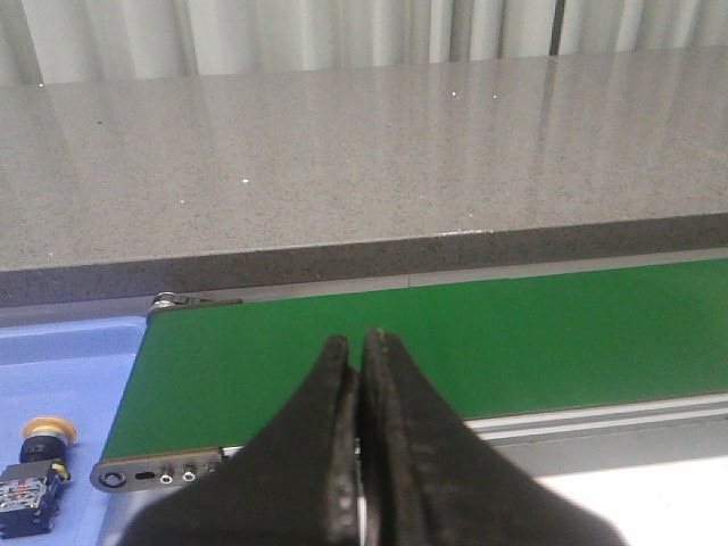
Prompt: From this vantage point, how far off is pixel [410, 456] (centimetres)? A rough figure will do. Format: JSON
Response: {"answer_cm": 7}

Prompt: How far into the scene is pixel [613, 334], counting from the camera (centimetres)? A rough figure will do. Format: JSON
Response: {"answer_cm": 43}

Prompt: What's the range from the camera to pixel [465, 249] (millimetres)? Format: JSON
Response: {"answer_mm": 530}

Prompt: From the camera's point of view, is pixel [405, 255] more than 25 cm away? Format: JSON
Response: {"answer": true}

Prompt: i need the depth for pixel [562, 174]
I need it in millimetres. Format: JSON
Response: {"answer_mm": 618}

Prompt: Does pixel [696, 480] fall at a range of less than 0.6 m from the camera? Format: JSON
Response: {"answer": true}

